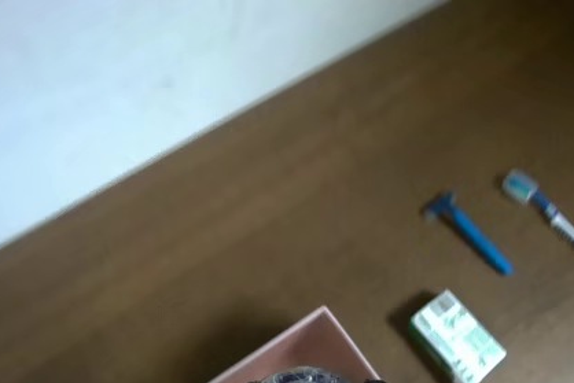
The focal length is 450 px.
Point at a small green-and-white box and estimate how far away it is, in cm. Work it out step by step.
Pixel: (452, 335)
Edges: (425, 307), (486, 374)
Apparent size = √((486 − 425)² + (374 − 307)²) = 91 px
Real size ≈ 8.5 cm
Depth = focal length × real size / apparent size = 450 × 8.5 / 91 = 42.0 cm
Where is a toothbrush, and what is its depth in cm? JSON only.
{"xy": [519, 186], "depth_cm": 52.6}
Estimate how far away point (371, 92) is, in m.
0.596
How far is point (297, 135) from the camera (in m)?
0.566
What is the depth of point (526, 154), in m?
0.561
